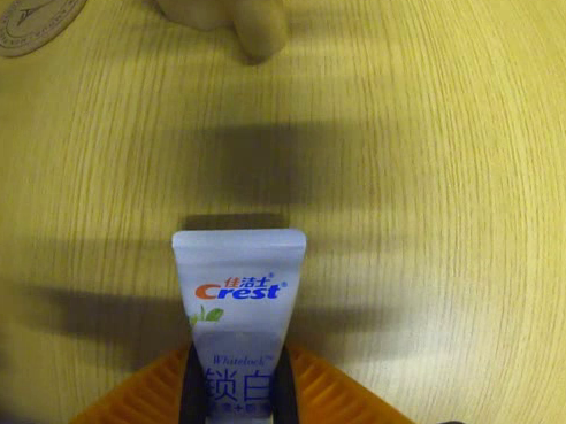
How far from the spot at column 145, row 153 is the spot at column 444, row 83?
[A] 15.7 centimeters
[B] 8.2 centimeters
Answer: [A] 15.7 centimeters
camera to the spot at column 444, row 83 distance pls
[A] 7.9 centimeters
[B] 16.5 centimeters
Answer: [B] 16.5 centimeters
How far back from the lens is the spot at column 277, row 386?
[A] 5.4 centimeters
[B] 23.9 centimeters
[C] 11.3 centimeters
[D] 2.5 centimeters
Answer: [C] 11.3 centimeters
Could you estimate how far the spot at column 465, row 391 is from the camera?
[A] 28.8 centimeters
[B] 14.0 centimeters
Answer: [B] 14.0 centimeters
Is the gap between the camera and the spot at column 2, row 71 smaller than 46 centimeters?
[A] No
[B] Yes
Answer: [B] Yes
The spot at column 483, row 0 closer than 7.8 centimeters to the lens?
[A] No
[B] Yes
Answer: [A] No
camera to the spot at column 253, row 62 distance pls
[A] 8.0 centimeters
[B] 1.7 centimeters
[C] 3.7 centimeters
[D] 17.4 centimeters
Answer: [D] 17.4 centimeters
